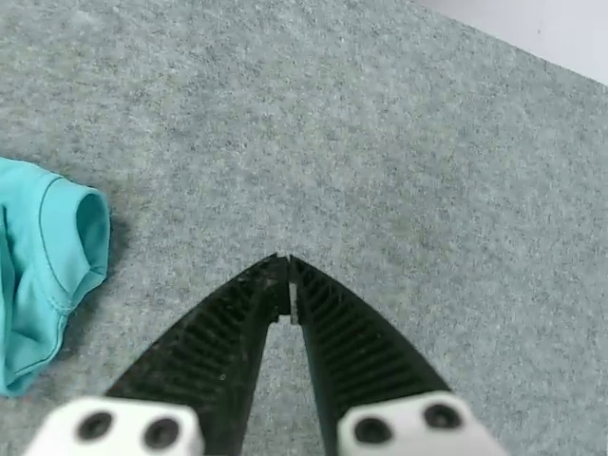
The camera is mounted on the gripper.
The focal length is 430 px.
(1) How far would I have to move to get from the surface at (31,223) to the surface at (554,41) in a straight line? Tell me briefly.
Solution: Estimated: 63.9 centimetres.
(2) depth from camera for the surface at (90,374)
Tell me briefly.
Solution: 24.6 centimetres from the camera.
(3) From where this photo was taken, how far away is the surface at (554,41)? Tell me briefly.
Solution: The surface at (554,41) sits about 57.4 centimetres away.
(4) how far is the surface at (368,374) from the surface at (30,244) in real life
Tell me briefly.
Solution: About 21.0 centimetres apart.
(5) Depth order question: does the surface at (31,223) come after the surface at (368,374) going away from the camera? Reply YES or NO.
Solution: YES
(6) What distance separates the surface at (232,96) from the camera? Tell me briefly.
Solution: It's 29.4 centimetres away.
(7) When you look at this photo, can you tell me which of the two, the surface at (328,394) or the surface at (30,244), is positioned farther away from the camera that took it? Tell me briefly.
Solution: It's the surface at (30,244).
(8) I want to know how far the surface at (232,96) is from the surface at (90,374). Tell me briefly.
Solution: Best guess: 19.3 centimetres.
